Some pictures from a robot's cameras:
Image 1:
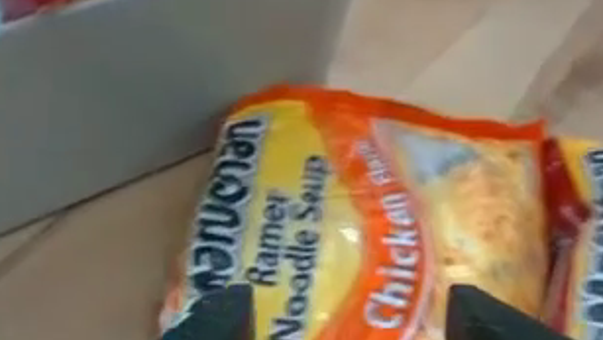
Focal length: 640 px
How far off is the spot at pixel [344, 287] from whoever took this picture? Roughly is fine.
Estimated at 0.16 m.

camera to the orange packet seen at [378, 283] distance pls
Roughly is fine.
About 0.16 m.

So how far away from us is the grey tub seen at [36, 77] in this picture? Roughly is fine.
About 0.16 m.

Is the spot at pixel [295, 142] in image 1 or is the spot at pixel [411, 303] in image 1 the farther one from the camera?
The spot at pixel [295, 142] in image 1 is the farther one.

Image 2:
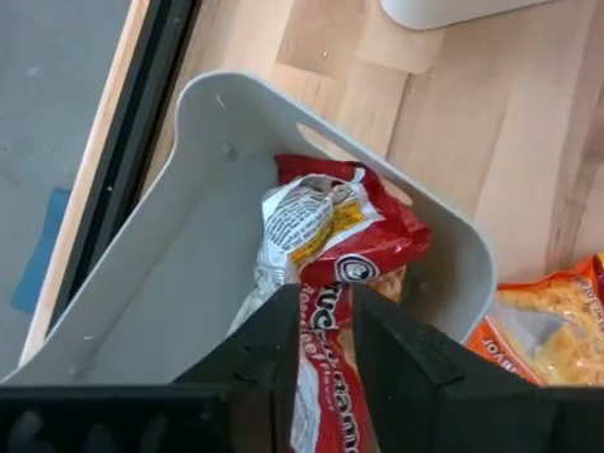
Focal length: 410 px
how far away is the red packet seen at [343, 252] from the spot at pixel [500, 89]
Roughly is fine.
About 0.15 m.

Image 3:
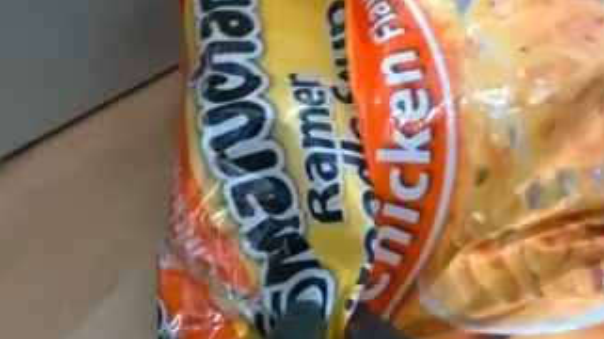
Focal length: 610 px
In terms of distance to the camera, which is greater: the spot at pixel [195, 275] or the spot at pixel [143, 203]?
Farther: the spot at pixel [143, 203]

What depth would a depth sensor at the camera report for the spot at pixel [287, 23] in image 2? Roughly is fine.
It's roughly 0.23 m from the lens.

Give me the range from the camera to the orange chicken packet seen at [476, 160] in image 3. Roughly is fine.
Roughly 0.10 m.

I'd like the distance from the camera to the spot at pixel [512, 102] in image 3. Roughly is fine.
The camera is 0.11 m from the spot at pixel [512, 102] in image 3.

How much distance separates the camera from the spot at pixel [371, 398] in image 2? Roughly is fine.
Somewhere near 0.09 m.

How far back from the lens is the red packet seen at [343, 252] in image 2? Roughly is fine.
Roughly 0.14 m from the viewpoint.

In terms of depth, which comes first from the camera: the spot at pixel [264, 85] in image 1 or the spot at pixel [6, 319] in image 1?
The spot at pixel [6, 319] in image 1 is nearer.

